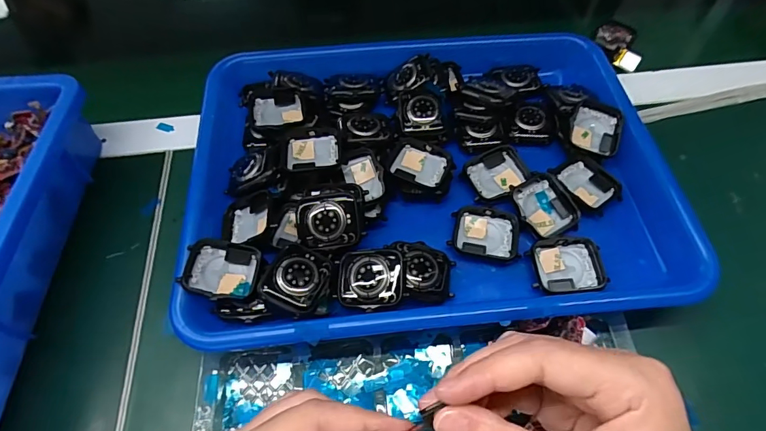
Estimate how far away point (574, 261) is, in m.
0.28
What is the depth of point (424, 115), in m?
0.33
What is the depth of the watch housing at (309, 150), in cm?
31.1
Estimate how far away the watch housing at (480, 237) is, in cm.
29.7
